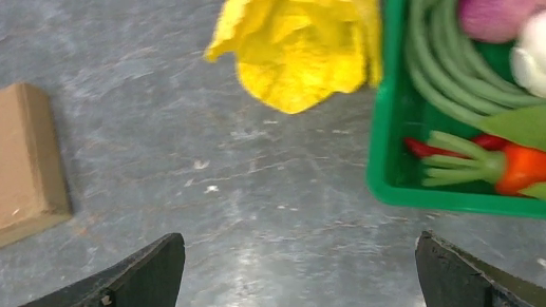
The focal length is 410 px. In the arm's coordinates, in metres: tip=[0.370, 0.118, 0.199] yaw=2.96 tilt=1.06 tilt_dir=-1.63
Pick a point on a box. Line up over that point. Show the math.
Box: at (403, 115)
Where the gripper would land: (350, 255)
Gap right in the image ~ 0.046 m
Gap up in the image ~ 0.104 m
Image right, in the arm's axes = (cos(yaw), sin(yaw)) = (cos(2.96), sin(2.96)) = (-0.984, 0.181)
Image up, in the arm's axes = (-sin(yaw), cos(yaw)) = (-0.181, -0.984)
Move = gap right * image right + gap up * image up = 0.046 * (-0.984, 0.181) + 0.104 * (-0.181, -0.984) = (-0.064, -0.094) m
Goal = tip + move = (0.370, 0.118) + (-0.064, -0.094) = (0.306, 0.024) m
Distance to move = sqrt((-0.064)**2 + (-0.094)**2) = 0.114 m
Lined up already (within 0.02 m)? 0.114 >= 0.02, so no
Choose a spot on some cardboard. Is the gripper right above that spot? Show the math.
Cardboard: at (18, 198)
Where the gripper would land: (350, 255)
Gap right in the image ~ -0.285 m
Gap up in the image ~ 0.052 m
Image right, in the arm's axes = (cos(yaw), sin(yaw)) = (cos(2.96), sin(2.96)) = (-0.984, 0.181)
Image up, in the arm's axes = (-sin(yaw), cos(yaw)) = (-0.181, -0.984)
Move = gap right * image right + gap up * image up = -0.285 * (-0.984, 0.181) + 0.052 * (-0.181, -0.984) = (0.271, -0.103) m
Goal = tip + move = (0.370, 0.118) + (0.271, -0.103) = (0.641, 0.015) m
Distance to move = sqrt(0.271**2 + (-0.103)**2) = 0.290 m
Lined up (within 0.02 m)? 0.290 >= 0.02, so no
